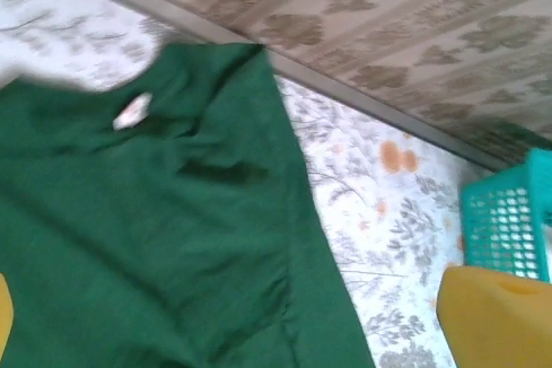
Please report the left/right offset of the white neck label near (131, 111) from the gripper. Tell me briefly.
It comes to 7.1 cm to the left.
Give the along-axis distance from the fingertip plane to the white neck label near (131, 111). Tell me briefly.
Something like 25.2 cm.
